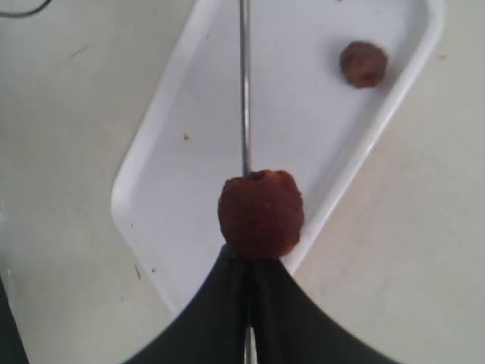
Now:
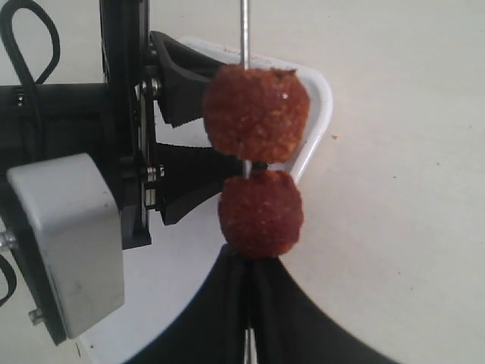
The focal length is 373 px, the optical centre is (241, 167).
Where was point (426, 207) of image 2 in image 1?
out of view
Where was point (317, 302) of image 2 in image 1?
[413, 247]
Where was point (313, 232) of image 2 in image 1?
[411, 168]
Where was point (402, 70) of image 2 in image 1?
out of view
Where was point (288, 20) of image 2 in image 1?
out of view
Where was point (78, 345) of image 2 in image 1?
[136, 270]
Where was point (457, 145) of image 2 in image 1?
out of view
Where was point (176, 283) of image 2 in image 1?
hidden
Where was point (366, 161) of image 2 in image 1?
out of view
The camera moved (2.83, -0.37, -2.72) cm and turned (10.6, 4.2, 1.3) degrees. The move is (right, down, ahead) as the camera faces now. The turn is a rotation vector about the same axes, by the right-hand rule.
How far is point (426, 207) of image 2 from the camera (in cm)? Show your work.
In image 1: out of view, so can't triangulate
Depth ~ 17.9 cm
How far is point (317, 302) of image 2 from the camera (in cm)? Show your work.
In image 1: (413, 247)
Lens distortion: small
Corrected for the turn = (413, 247) rotated by (-10.6, -4.2, -1.3) degrees = (392, 315)
Shift in x = 392 - 317 = 75 px
Pixels from centre = 392 - 241 = 151 px
Depth = (focal length * move right - pixels from centre * move ahead) / shift = (373 * 2.83 - 151 * (-2.72)) / 75 = (1055.59 - (-410.72)) / 75 = 1466.31 / 75 = 19.6 cm
